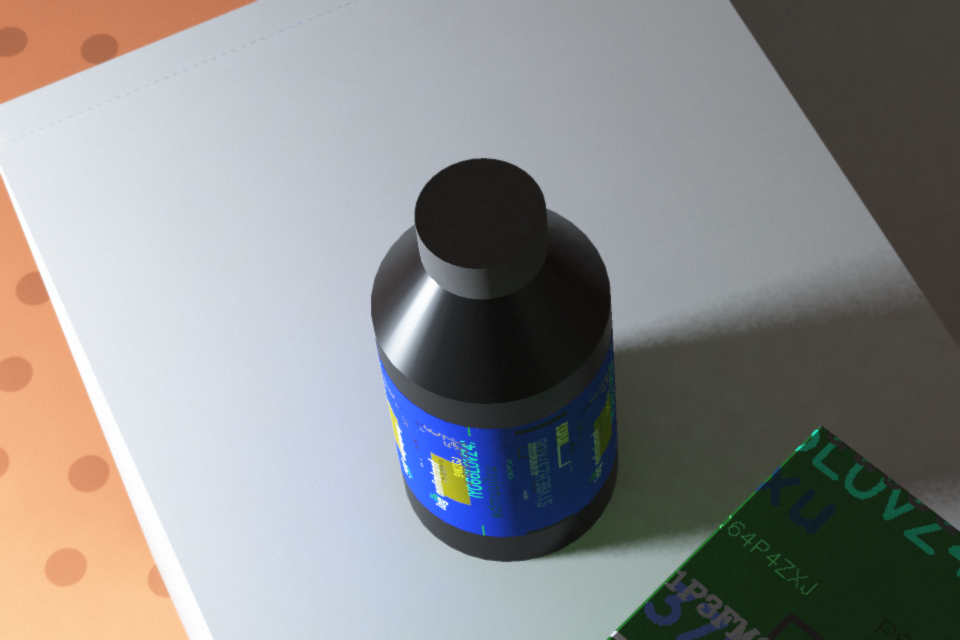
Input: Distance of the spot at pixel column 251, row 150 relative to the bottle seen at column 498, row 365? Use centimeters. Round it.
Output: approximately 18 centimetres
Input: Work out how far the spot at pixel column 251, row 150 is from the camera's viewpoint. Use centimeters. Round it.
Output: approximately 76 centimetres
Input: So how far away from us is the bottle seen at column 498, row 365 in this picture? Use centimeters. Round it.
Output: approximately 61 centimetres
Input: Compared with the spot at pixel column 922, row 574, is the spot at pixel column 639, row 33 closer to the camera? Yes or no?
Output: no
